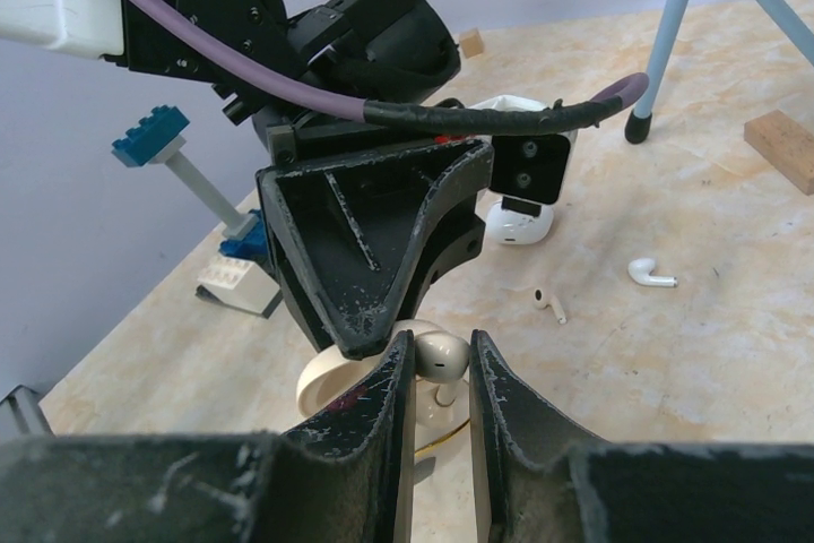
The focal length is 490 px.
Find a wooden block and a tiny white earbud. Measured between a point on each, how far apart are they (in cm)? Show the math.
Wooden block: pixel (811, 164), depth ~ 31.0 cm
Tiny white earbud: pixel (641, 266), depth ~ 31.8 cm
Gap in the image plane ~ 12.5 cm
Depth gap = 31.8 - 31.0 = 0.8 cm
Distance = sqrt(gap in the image plane**2 + depth gap**2) = sqrt(12.5**2 + 0.8**2) = 12.5 cm
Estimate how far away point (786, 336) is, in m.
0.263
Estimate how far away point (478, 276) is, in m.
0.386
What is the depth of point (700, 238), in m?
0.326
